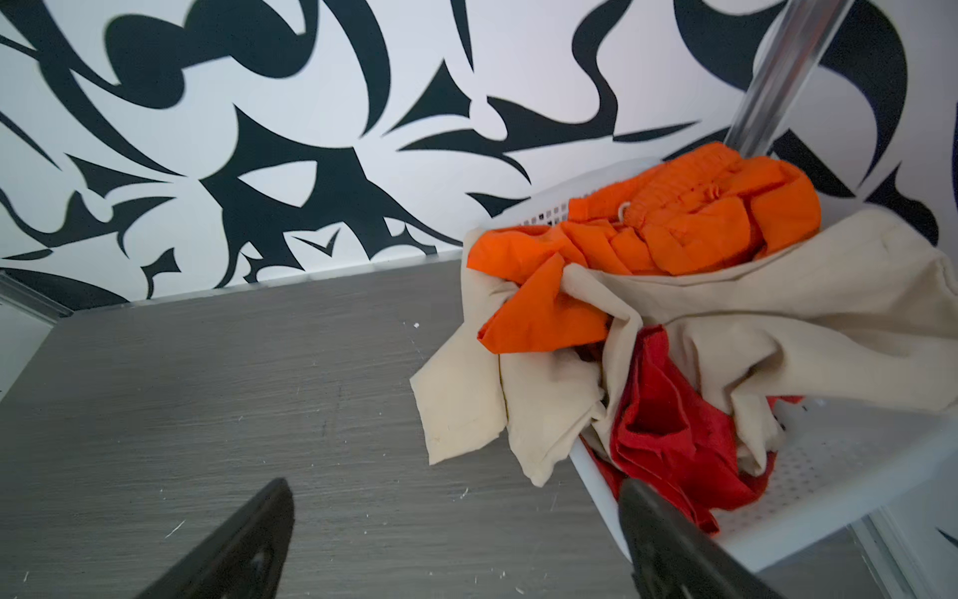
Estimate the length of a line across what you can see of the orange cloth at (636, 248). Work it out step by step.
Real size ≈ 24.9 cm
Endpoints: (506, 301), (809, 180)
Apparent size = √((809 − 506)² + (301 − 180)²) = 326 px
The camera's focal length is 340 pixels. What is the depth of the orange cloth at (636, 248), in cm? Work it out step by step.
Depth = focal length × real size / apparent size = 340 × 24.9 / 326 = 26.0 cm
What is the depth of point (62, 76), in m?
0.36
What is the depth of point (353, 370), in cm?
45.7
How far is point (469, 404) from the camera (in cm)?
33.2
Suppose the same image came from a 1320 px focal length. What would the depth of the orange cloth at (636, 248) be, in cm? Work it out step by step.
Depth = focal length × real size / apparent size = 1320 × 24.9 / 326 = 100.8 cm
